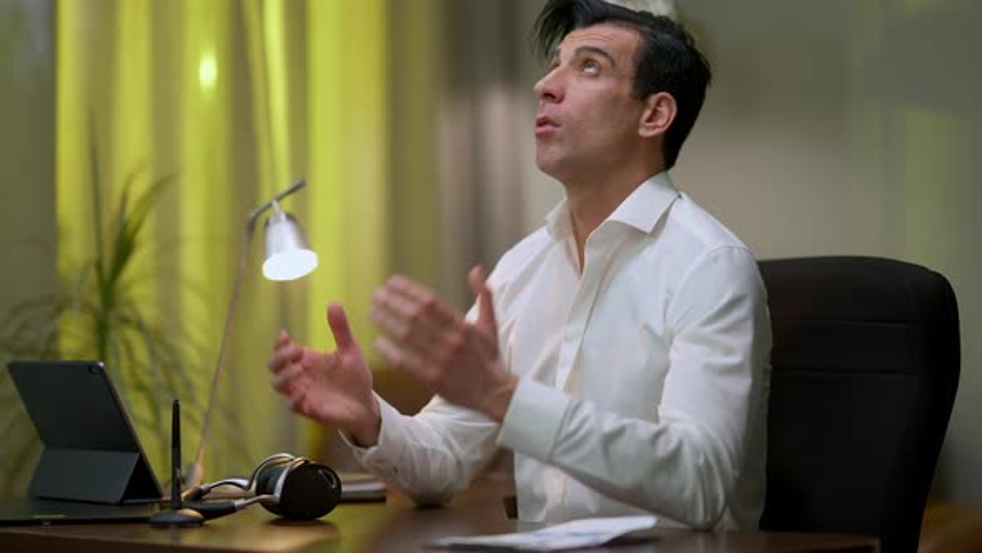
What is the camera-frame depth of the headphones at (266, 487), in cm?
268.8
